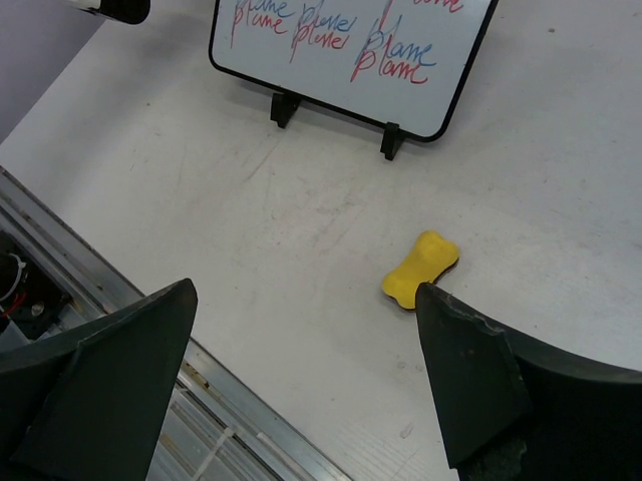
**Question:** To slide the yellow sponge toward the centre of the photo, which side of it should I push, left or right?
**Answer:** right

**Question:** With the camera held level facing north, which way from centre lies the yellow sponge, east or west?
**Answer:** east

